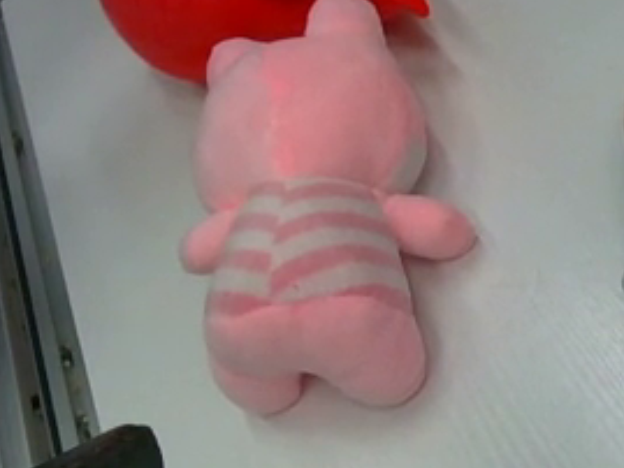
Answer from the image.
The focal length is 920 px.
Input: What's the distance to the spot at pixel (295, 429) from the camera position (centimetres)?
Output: Approx. 41.2 cm.
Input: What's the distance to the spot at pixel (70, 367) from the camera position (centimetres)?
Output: Approx. 51.9 cm.
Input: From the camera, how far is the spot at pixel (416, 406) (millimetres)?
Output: Approx. 386 mm.
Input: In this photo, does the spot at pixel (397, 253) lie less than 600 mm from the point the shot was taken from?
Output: Yes.
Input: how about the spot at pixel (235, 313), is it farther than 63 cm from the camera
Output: No.
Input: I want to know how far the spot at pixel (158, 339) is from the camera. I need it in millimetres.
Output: Approx. 490 mm.
